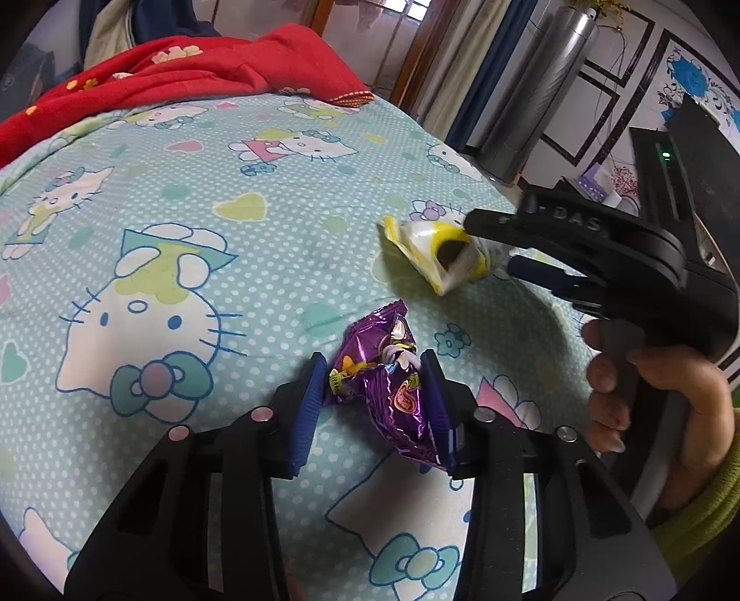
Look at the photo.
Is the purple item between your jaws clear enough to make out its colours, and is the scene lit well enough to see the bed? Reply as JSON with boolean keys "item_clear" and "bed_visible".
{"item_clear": true, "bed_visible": true}
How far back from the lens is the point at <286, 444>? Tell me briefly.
The depth of the point at <286, 444> is 7 centimetres.
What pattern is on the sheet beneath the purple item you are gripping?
The sheet has Hello Kitty figures, hearts and small white dots on a light blue-green background.
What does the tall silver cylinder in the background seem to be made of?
It seems to be made of shiny metal.
